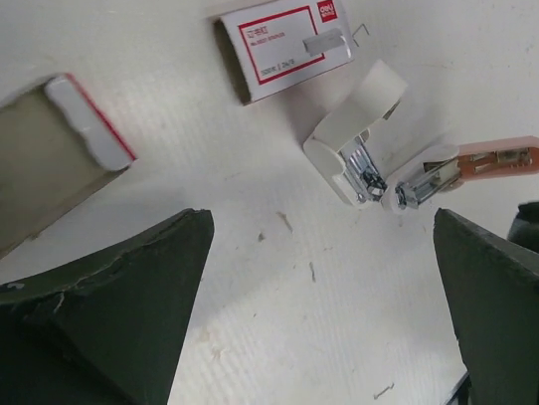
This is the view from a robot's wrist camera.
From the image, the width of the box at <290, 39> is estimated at 3.8 centimetres.
